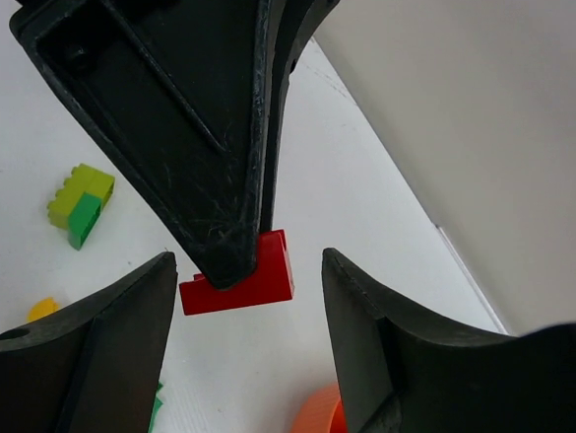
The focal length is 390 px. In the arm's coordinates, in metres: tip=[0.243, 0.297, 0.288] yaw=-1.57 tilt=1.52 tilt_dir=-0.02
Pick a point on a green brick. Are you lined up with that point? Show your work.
Green brick: pixel (87, 211)
Going straight down, the gripper lands at: (136, 395)
Gap right in the image ≈ -0.082 m
Gap up in the image ≈ 0.153 m
Image right, in the arm's axes = (cos(yaw), sin(yaw)) = (cos(-1.57), sin(-1.57)) = (0.001, -1.000)
Image up, in the arm's axes = (-sin(yaw), cos(yaw)) = (1.000, 0.001)
Move = gap right × image right + gap up × image up = -0.082 × (0.001, -1.000) + 0.153 × (1.000, 0.001) = (0.153, 0.082) m
Goal = tip + move = (0.243, 0.297) + (0.153, 0.082) = (0.396, 0.379) m
Length of the move = √(0.153² + 0.082²) = 0.174 m
Lined up (within 0.02 m)? 0.174 ≥ 0.02, so no
